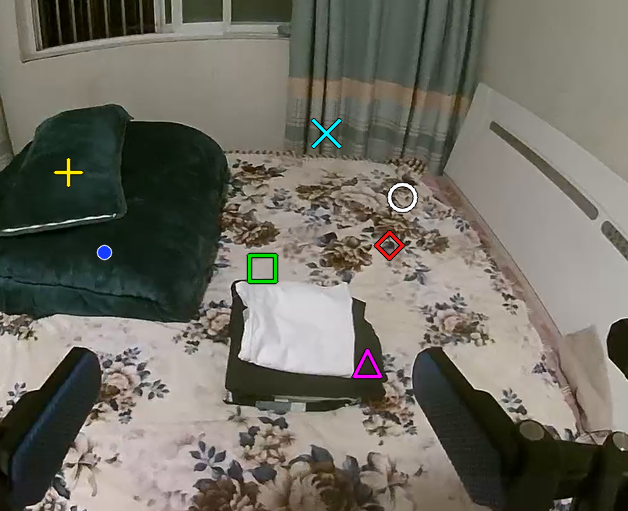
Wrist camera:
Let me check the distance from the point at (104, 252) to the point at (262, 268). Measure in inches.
16.0 inches

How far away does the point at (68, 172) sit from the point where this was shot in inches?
32.5 inches

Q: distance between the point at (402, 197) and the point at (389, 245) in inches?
11.9 inches

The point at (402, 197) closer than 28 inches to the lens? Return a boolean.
false

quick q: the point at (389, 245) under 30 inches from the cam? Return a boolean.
false

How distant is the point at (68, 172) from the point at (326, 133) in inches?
42.0 inches

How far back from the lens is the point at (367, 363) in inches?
27.6 inches

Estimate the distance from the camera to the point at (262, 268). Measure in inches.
39.2 inches

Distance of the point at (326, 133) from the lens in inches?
61.8 inches

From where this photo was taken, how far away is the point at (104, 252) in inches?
30.5 inches

